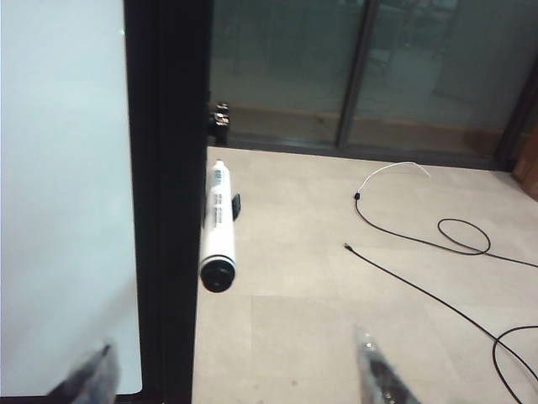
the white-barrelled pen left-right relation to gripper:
Left
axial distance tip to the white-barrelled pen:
8.8 centimetres
